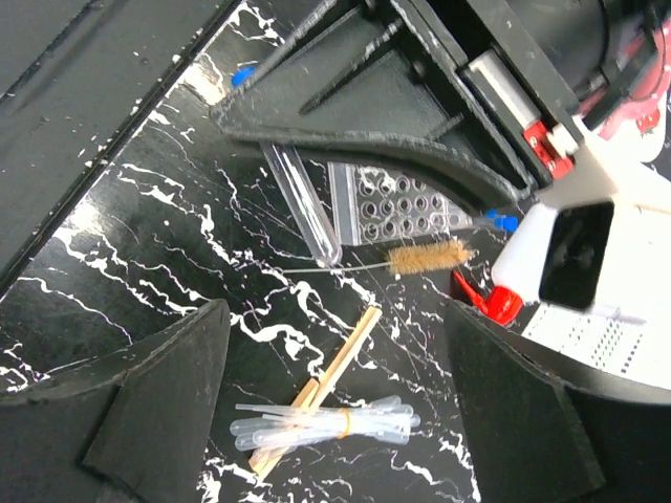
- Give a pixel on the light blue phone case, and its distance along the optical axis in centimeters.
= no light blue phone case visible
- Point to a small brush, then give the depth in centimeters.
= (425, 257), 40.0 cm
